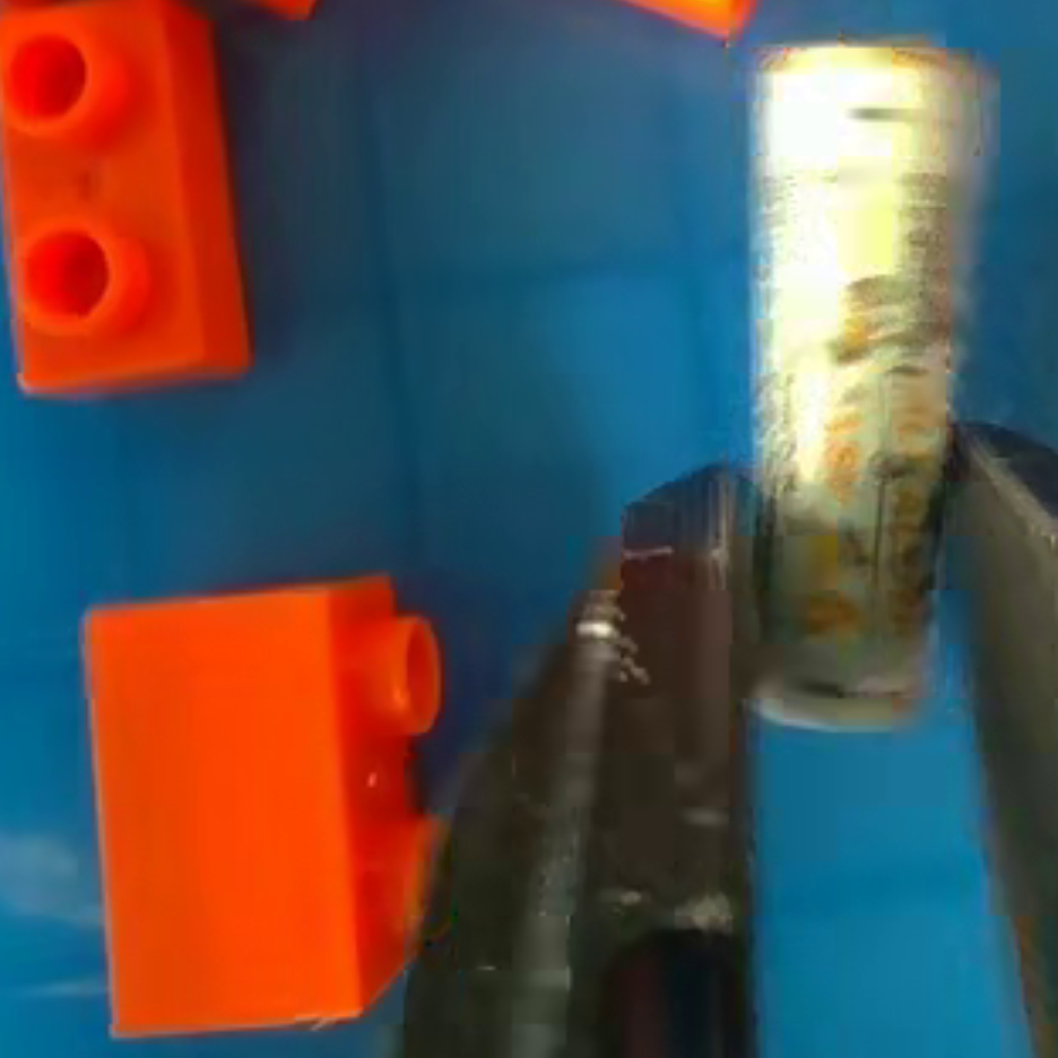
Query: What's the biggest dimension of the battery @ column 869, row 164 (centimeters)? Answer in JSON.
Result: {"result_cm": 5}
